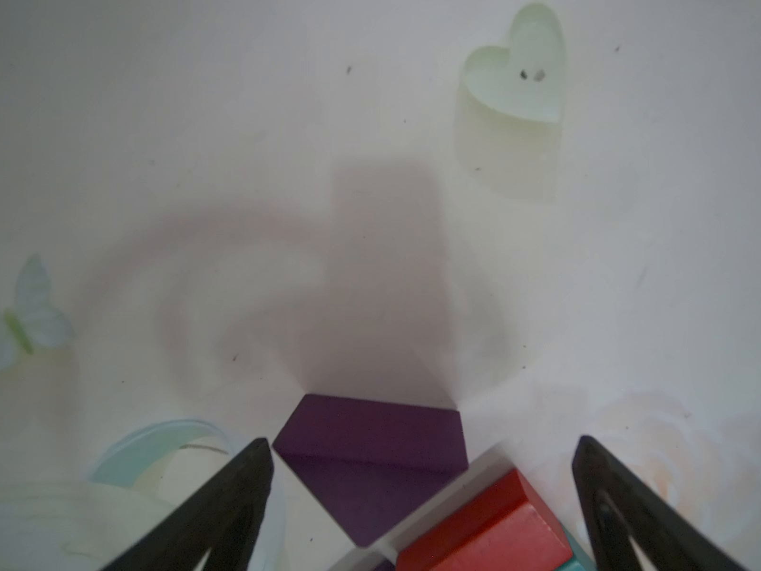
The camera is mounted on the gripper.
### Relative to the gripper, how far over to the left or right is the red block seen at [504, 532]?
About 2.9 cm to the right.

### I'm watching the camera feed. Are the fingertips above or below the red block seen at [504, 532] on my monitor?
In the photo, the fingertips are above the red block seen at [504, 532].

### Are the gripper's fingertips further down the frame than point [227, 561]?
No.

